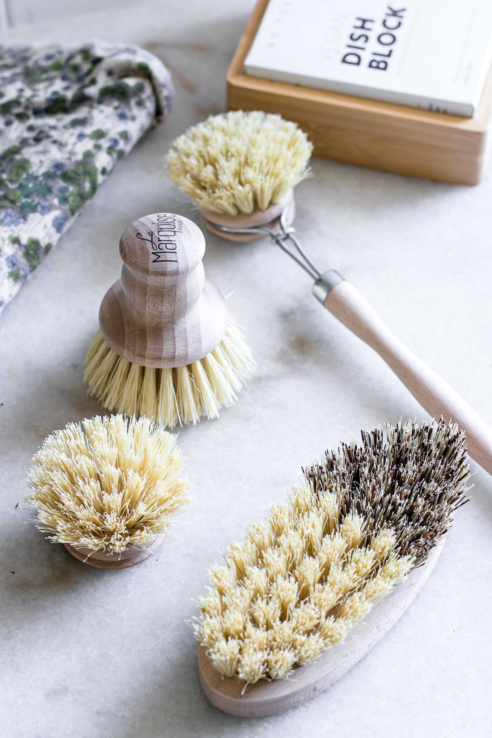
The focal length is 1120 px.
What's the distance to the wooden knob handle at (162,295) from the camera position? It's about 36.9 centimeters away.
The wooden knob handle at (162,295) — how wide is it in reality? I'd say 5.2 centimeters.
